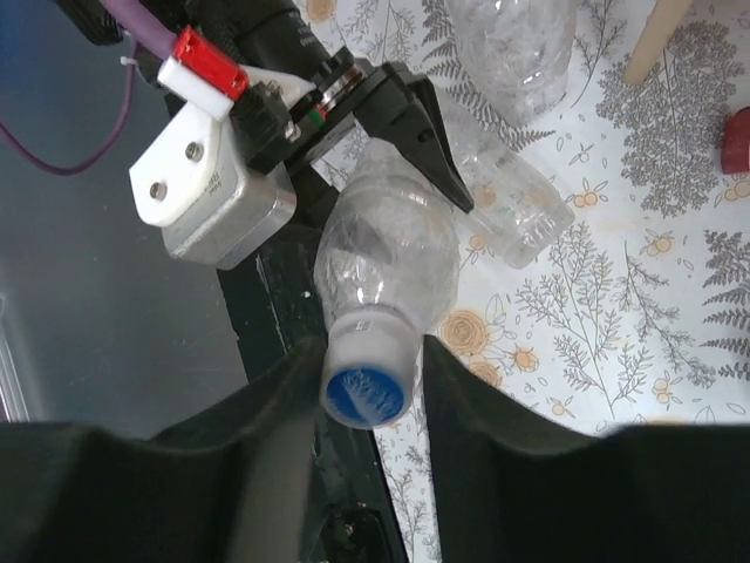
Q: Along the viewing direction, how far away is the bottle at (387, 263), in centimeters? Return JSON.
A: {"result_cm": 17}
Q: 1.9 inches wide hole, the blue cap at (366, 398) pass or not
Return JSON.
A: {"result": true}
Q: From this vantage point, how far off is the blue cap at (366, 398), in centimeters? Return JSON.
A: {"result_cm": 14}
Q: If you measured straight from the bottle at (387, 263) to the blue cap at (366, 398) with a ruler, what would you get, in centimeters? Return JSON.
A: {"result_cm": 5}
